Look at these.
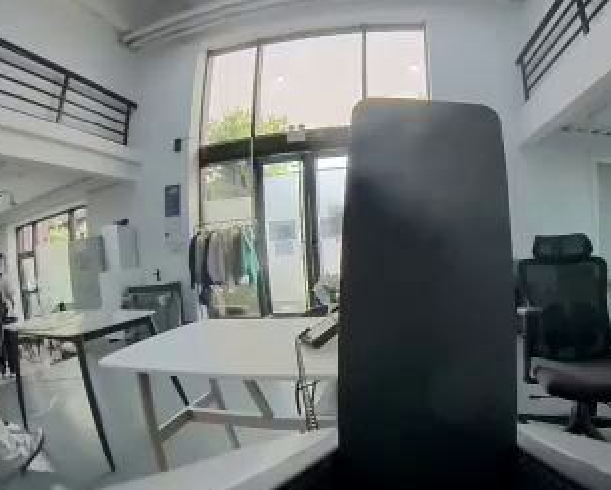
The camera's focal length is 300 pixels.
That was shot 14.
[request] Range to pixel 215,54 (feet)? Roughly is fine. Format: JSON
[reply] {"result_ft": 16}
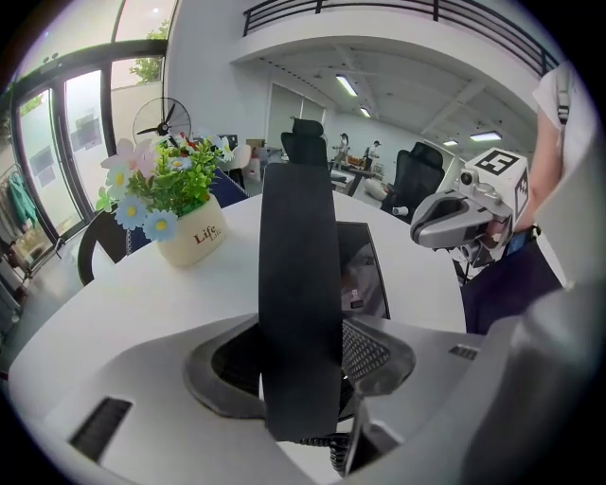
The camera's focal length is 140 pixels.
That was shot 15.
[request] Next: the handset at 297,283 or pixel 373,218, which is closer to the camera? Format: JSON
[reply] {"result": "handset at 297,283"}
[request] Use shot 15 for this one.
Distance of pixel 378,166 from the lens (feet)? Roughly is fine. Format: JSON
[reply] {"result_ft": 12}
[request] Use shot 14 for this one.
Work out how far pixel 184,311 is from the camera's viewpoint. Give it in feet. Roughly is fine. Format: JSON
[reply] {"result_ft": 15}
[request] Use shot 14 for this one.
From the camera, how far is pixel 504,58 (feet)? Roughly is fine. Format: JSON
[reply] {"result_ft": 11}
